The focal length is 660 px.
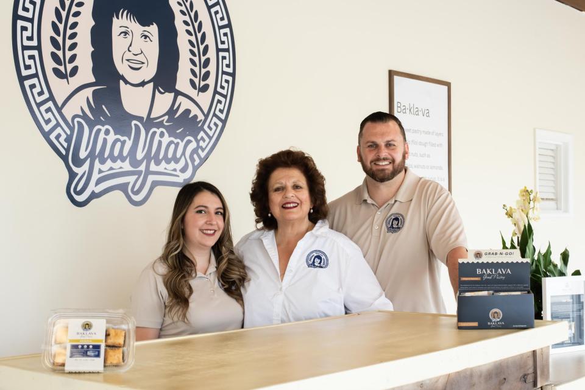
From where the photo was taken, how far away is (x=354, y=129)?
14.1 ft

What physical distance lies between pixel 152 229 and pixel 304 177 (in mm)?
895

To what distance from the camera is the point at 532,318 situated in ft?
6.43

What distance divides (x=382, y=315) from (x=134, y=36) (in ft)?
5.84

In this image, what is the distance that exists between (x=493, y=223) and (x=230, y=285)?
3579 millimetres

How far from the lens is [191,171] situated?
11.0 ft

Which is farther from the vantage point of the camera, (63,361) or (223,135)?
(223,135)

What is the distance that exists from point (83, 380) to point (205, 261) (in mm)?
1396

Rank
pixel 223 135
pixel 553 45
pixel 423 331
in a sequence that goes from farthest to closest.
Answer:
pixel 553 45 → pixel 223 135 → pixel 423 331

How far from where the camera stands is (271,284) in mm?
2568

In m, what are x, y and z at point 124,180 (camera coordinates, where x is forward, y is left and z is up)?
(3.09, 0.79, 0.07)

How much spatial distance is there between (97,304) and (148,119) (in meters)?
0.90

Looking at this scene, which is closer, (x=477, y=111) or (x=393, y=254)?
(x=393, y=254)

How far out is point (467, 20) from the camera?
5379 millimetres

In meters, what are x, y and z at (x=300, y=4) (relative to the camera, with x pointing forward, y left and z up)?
(3.95, -0.05, 1.14)

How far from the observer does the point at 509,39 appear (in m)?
5.87

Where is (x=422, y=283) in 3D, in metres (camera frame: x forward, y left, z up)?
(2.86, -0.57, -0.38)

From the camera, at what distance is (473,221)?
5.38m

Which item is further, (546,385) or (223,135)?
(223,135)

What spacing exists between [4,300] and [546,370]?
2079 mm

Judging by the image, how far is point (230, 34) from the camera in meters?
3.54

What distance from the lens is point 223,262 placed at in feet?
8.61

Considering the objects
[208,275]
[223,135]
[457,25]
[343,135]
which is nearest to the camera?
[208,275]
